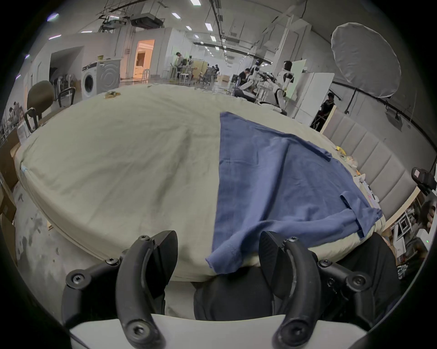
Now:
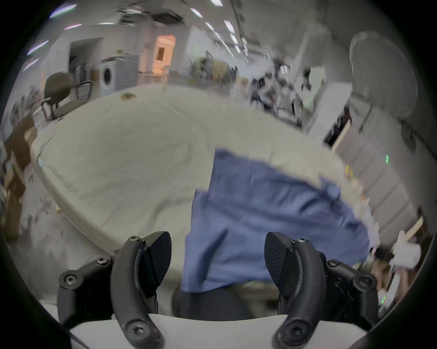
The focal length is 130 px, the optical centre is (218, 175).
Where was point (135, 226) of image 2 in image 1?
[132, 218]
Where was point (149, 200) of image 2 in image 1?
[147, 185]
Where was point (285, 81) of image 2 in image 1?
[266, 74]
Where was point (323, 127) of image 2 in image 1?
[308, 115]
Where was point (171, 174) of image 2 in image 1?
[171, 156]
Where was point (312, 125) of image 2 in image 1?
[296, 114]
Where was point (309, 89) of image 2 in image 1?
[291, 80]
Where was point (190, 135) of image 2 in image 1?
[184, 120]
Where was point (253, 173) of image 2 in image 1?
[257, 151]
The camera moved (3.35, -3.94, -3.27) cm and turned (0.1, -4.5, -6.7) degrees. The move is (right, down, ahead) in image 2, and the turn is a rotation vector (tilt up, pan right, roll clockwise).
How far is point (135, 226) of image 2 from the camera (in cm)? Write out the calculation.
In image 1: (132, 218)
Lens distortion: too large to triangulate
Depth by eye: about 15.8 cm
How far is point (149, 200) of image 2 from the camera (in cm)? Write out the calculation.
In image 1: (147, 185)
Lens distortion: too large to triangulate
Depth by eye: about 19.5 cm
